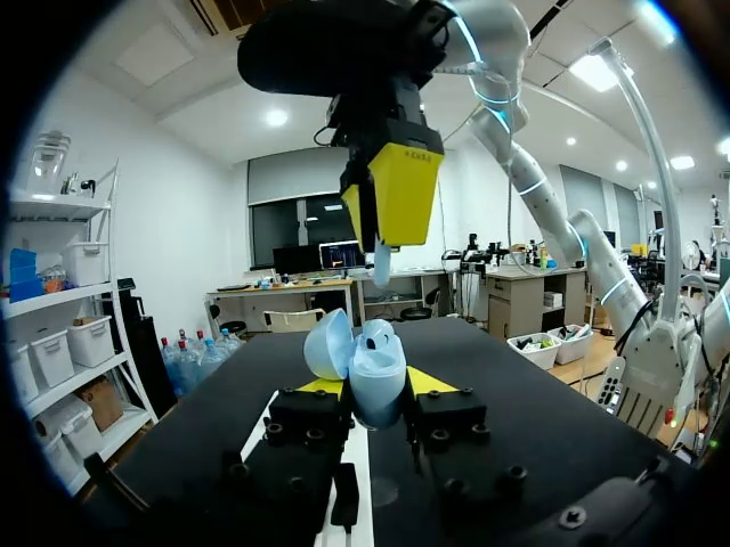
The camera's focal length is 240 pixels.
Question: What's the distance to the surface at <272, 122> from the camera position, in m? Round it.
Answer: Roughly 1.96 m from the viewpoint.

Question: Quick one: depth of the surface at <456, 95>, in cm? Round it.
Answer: 171 cm or so.

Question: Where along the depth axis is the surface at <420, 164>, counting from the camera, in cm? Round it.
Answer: The surface at <420, 164> sits about 8 cm away.

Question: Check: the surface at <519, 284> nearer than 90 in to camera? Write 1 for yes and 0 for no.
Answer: 1

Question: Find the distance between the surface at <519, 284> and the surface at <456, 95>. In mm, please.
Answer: The distance is about 1838 mm.

